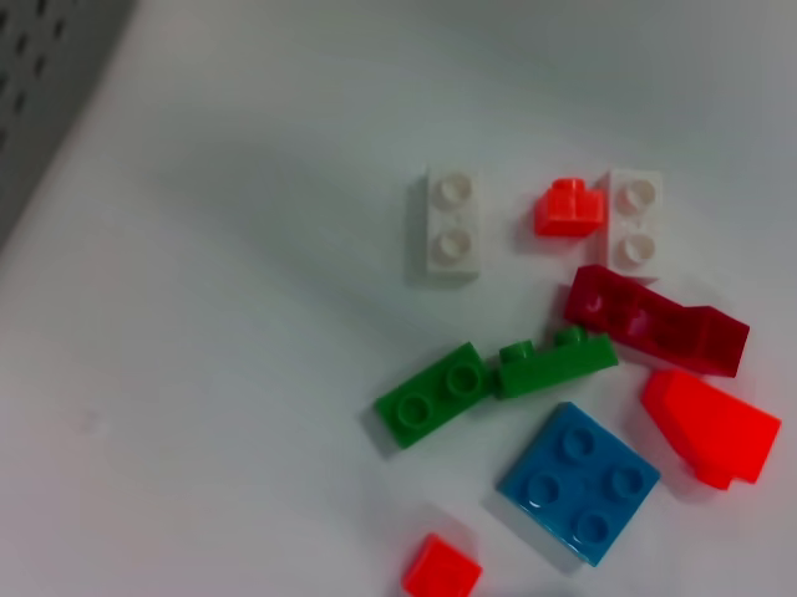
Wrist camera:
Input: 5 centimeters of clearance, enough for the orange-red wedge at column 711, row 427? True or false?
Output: True.
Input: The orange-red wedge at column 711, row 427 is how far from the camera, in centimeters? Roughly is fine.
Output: 20 centimeters from the camera.
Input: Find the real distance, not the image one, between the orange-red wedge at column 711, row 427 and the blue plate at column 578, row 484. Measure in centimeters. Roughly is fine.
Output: Roughly 4 centimeters.
